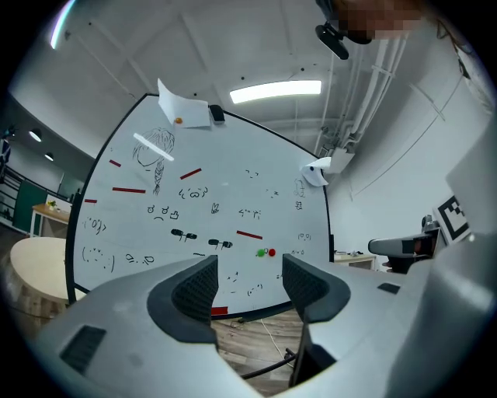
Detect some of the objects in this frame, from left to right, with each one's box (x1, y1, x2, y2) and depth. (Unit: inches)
whiteboard: [73, 95, 330, 314]; 12.5 in
white paper sheet: [158, 79, 210, 128]; 17.2 in
black whiteboard eraser: [209, 105, 225, 124]; 18.3 in
white paper sheet: [301, 157, 331, 187]; 27.6 in

